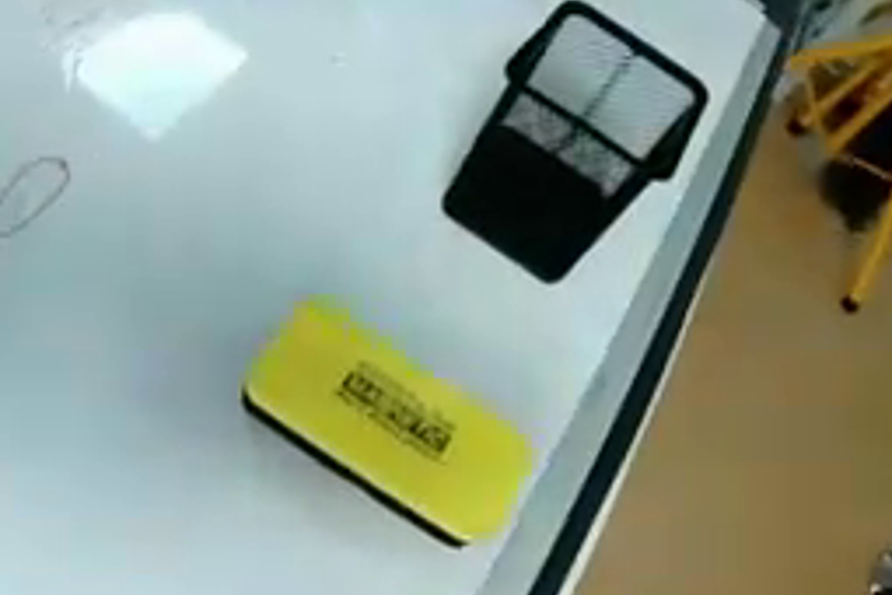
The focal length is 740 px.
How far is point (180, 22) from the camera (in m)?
0.343
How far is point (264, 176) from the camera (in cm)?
32.3
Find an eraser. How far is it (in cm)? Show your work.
Position in the image: (390, 421)
Opposite edges: (270, 340), (512, 507)
Apparent span = sqrt((512 - 270)^2 + (507 - 340)^2) = 294 px
Actual span: about 11.1 cm
Distance from the camera = focal length * actual span / apparent span = 740 * 11.1 / 294 = 27.9 cm
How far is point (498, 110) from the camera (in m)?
0.315
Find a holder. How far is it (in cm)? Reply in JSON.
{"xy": [578, 131], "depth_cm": 28.5}
